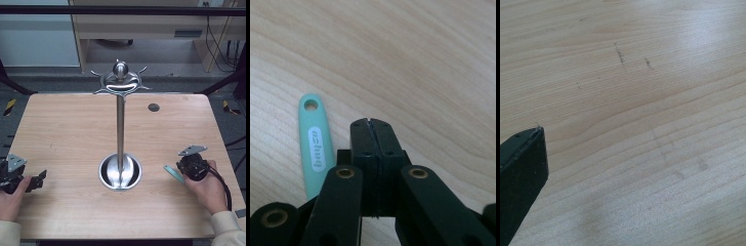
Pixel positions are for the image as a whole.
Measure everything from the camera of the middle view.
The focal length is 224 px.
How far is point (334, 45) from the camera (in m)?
0.15
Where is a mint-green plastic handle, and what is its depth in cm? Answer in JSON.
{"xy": [314, 142], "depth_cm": 12.2}
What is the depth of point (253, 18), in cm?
15.4
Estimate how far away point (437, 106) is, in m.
0.15
